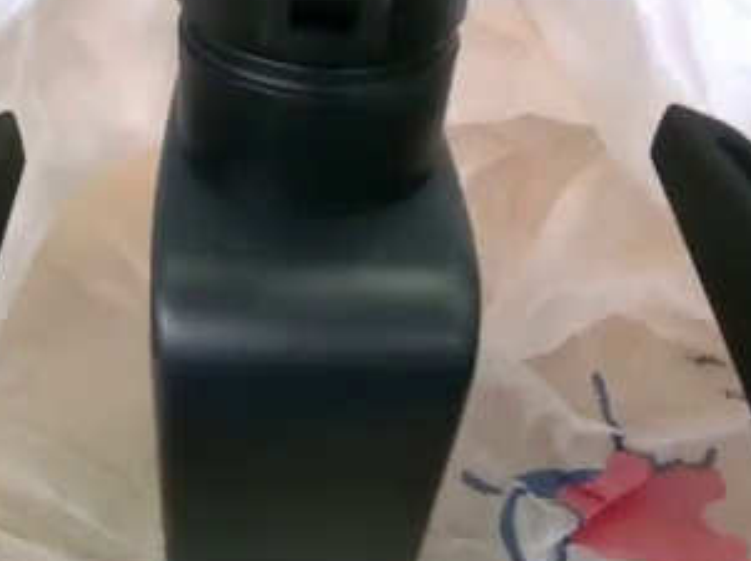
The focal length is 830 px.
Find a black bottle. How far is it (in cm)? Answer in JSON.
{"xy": [318, 285], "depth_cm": 9.5}
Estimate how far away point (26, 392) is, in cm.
17.6
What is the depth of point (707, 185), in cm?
10.9
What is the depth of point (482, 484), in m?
0.19
